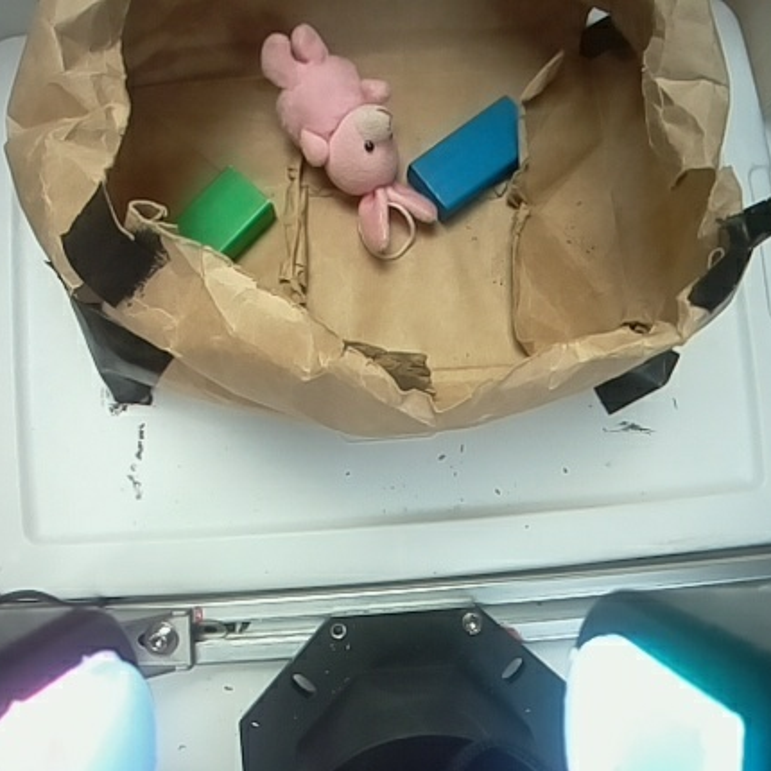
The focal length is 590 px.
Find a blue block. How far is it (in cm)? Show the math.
Pixel: (468, 155)
Edge pixels: (455, 131), (494, 185)
Apparent size = sqrt((494 - 455)^2 + (185 - 131)^2) = 67 px
True size: about 3.1 cm
Distance = focal length * true size / apparent size = 590 * 3.1 / 67 = 27.3 cm
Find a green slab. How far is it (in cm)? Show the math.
Pixel: (226, 210)
Edge pixels: (200, 192), (252, 244)
Apparent size = sqrt((252 - 200)^2 + (244 - 192)^2) = 74 px
True size: about 3.4 cm
Distance = focal length * true size / apparent size = 590 * 3.4 / 74 = 27.1 cm
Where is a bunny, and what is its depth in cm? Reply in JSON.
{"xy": [336, 129], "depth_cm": 25.8}
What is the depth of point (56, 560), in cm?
27.7
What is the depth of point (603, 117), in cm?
27.9
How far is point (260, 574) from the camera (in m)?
0.28
